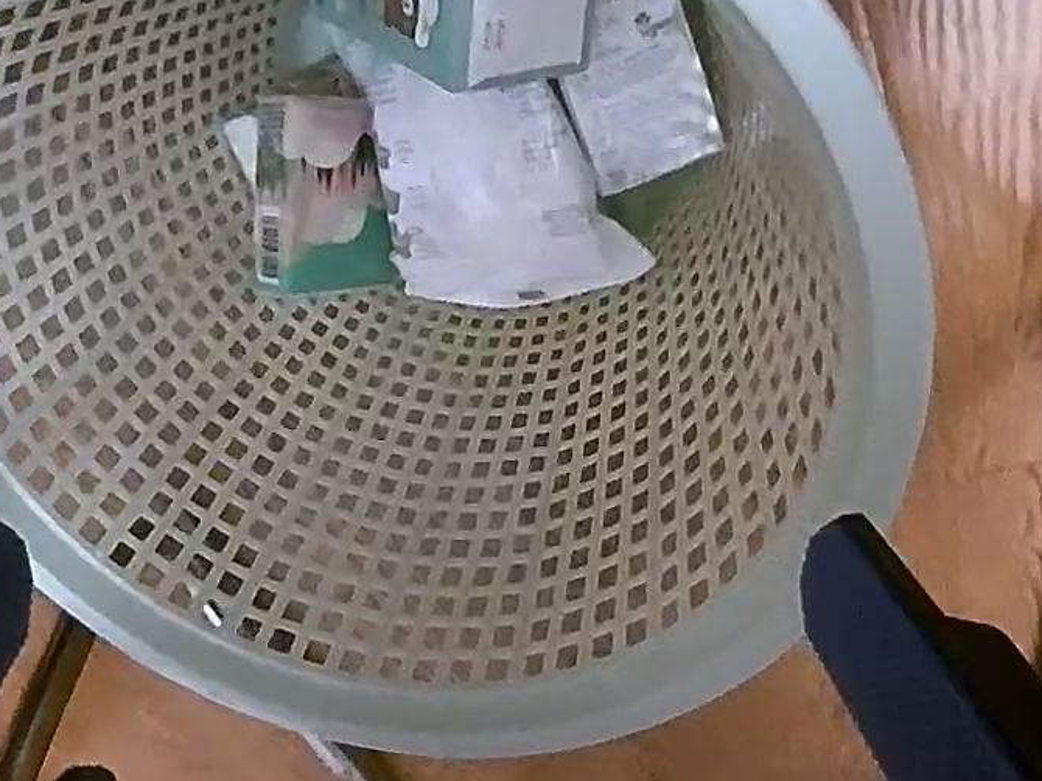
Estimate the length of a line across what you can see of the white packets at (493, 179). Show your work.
True span: about 7.2 cm
Opposite edges: (387, 198), (588, 163)
Span in the image = sqrt((588 - 387)^2 + (198 - 163)^2) = 204 px
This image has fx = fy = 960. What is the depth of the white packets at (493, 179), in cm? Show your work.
Depth = focal length * true span / span in the image = 960 * 7.2 / 204 = 33.9 cm
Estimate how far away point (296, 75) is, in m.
0.372
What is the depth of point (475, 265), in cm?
33.3
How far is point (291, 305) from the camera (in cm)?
36.0
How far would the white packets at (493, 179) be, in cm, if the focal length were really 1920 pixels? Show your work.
Depth = focal length * true span / span in the image = 1920 * 7.2 / 204 = 67.8 cm
